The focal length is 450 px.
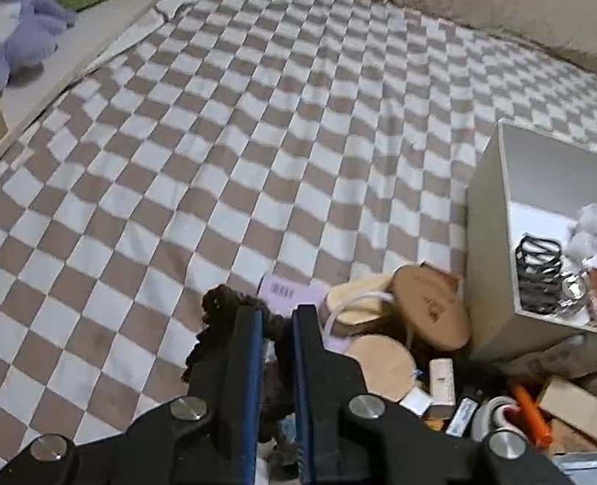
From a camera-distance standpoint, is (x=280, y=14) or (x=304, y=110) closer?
(x=304, y=110)

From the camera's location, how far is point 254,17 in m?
0.727

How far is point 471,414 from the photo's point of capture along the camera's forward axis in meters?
0.357

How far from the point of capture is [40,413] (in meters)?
0.309

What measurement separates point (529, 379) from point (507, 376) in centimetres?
2.2

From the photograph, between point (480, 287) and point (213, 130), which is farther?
point (213, 130)

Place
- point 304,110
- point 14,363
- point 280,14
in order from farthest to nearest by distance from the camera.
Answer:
1. point 280,14
2. point 304,110
3. point 14,363

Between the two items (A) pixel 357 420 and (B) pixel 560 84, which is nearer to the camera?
(A) pixel 357 420

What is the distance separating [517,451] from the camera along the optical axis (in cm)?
6.8

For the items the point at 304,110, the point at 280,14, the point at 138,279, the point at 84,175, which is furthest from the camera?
the point at 280,14

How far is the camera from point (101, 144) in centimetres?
49.2

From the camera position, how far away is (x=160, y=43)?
0.633m

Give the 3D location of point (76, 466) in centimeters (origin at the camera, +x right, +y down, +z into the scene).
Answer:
(-3.8, 4.1, 6.7)

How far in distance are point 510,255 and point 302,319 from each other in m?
0.308

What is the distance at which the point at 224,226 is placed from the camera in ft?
1.518

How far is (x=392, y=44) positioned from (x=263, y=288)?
56.5 cm

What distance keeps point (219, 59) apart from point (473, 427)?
58.6 cm

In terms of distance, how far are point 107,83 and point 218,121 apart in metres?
0.173

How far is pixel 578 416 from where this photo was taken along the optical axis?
333 mm

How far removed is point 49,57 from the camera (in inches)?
21.53

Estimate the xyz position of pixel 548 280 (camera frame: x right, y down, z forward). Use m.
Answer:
(0.268, 0.045, 0.433)

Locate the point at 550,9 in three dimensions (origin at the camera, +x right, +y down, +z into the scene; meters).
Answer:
(0.578, -0.504, 0.803)

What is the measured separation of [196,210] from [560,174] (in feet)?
1.466
